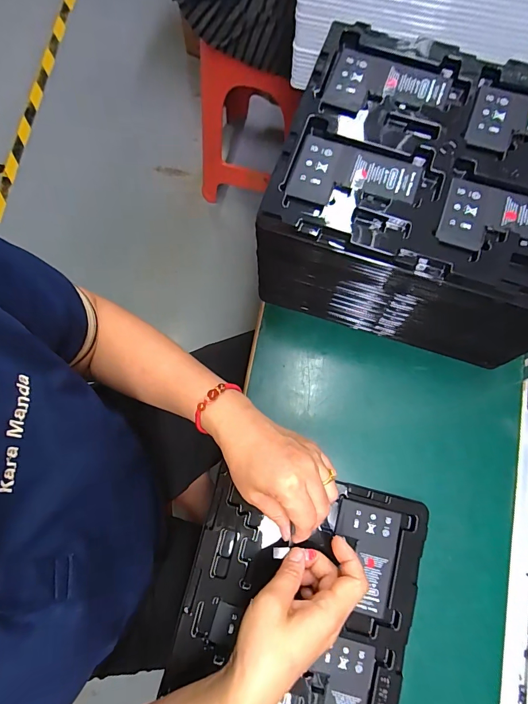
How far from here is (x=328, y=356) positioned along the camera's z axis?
0.426 meters

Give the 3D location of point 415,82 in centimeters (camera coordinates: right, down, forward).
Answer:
(13.3, -23.0, 37.7)

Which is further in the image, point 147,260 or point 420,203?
point 147,260

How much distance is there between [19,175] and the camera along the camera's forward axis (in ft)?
4.654

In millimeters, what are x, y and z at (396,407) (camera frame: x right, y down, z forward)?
(146, 67, 408)

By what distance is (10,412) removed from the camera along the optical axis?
21.8 centimetres

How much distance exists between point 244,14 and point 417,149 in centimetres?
70.6

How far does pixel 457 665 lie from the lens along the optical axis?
31.4cm

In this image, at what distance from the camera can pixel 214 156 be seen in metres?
1.224

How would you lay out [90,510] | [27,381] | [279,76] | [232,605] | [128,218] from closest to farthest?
[27,381], [90,510], [232,605], [279,76], [128,218]

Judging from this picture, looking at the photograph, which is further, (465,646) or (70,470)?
(465,646)

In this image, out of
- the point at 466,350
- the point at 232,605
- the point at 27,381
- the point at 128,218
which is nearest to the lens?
the point at 27,381

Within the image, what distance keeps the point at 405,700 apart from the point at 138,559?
28.9 centimetres

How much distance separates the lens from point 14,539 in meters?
0.200

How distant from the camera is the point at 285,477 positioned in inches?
11.22

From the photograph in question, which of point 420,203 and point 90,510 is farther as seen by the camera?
point 420,203

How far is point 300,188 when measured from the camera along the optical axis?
1.117 ft

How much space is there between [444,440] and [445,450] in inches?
0.45

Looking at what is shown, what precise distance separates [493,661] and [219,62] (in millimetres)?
1199

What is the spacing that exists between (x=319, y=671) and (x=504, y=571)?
0.213 meters

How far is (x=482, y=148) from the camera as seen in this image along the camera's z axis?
1.164 ft

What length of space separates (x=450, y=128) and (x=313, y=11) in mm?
240

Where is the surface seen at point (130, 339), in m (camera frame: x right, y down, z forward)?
(-0.133, -0.006, 0.371)
